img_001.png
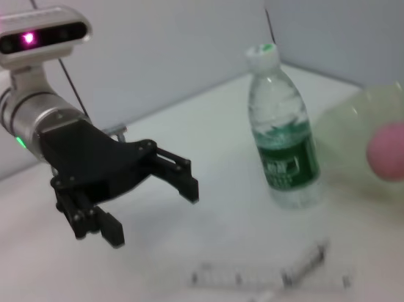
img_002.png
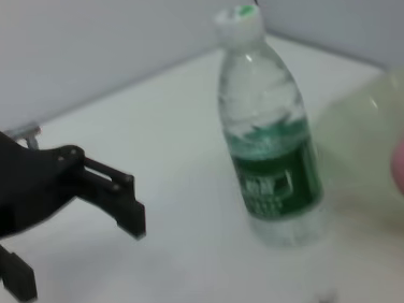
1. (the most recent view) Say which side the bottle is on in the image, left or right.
right
